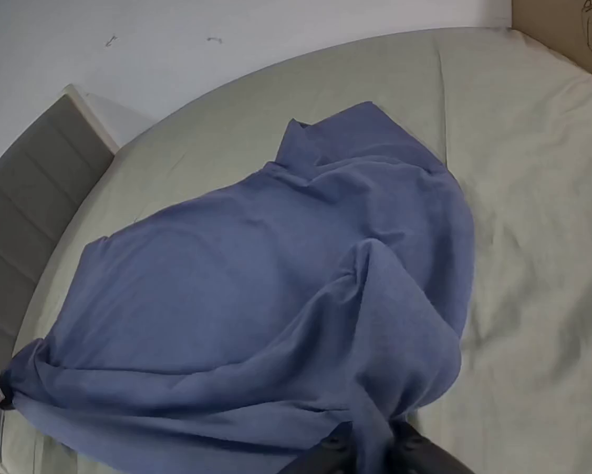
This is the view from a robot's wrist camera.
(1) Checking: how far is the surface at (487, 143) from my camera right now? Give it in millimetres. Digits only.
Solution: 285
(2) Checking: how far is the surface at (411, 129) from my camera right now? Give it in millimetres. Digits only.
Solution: 347
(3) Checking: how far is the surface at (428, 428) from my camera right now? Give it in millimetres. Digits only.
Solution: 143
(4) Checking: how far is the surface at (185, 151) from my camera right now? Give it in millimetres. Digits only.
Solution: 607
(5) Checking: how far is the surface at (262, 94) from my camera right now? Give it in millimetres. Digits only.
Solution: 655
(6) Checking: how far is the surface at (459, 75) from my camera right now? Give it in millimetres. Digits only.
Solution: 426
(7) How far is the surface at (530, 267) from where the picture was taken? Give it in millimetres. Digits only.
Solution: 178
